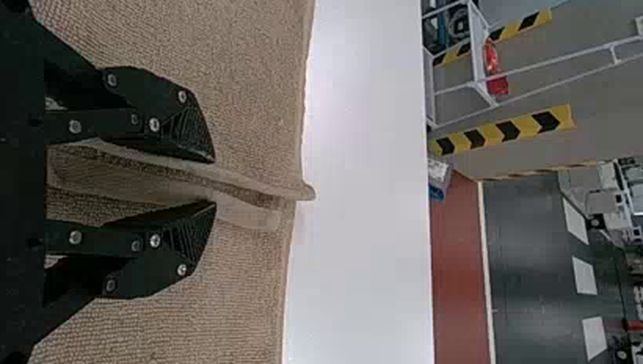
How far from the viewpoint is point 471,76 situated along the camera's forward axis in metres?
2.143

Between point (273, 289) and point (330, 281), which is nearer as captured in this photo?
point (273, 289)

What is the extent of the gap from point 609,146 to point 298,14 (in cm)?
235.4

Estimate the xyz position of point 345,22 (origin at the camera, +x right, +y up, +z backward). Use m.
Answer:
(0.027, 0.178, -0.378)

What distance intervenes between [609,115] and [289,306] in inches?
78.99

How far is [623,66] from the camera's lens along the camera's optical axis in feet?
5.064

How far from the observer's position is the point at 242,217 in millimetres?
235

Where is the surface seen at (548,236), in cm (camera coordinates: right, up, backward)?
(302.5, -72.3, -442.6)

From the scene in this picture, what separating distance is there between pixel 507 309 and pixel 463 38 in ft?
7.384

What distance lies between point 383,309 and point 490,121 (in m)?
1.931

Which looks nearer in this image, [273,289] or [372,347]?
[273,289]

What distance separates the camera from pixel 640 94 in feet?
4.908

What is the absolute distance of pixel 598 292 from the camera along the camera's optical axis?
664.7 cm

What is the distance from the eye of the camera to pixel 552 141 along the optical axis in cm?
191.5

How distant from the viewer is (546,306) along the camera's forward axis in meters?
3.803

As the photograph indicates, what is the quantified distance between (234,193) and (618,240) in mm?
14387

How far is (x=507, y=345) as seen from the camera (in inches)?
107.37

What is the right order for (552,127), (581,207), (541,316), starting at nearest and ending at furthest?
(552,127) → (541,316) → (581,207)

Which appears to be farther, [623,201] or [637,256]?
[637,256]

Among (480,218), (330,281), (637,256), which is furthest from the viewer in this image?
(637,256)

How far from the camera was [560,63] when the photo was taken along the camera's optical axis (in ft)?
5.732

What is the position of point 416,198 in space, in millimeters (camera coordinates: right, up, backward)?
(116, -20, -413)

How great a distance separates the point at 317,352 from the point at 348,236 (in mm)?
102
